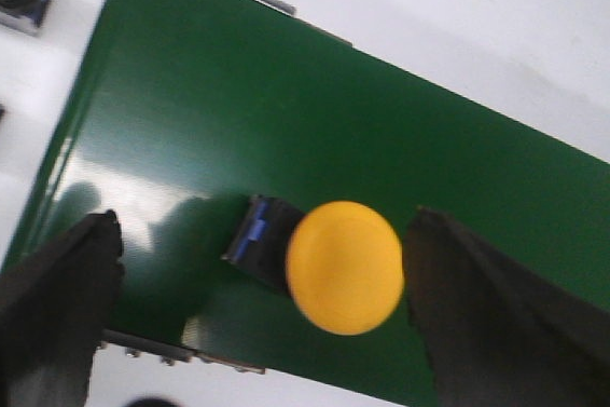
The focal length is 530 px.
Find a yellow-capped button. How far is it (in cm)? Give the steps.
Position in the image: (345, 277)
Endpoints: (338, 202), (350, 333)
Apparent size = sqrt((350 - 338)^2 + (333 - 202)^2) = 132 px
Physical size ≈ 3.8 cm
Distance from the camera = focal length * physical size / apparent size = 530 * 3.8 / 132 = 15.3 cm
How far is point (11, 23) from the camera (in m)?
0.258
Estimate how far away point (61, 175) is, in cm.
20.4
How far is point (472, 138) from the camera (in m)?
0.271
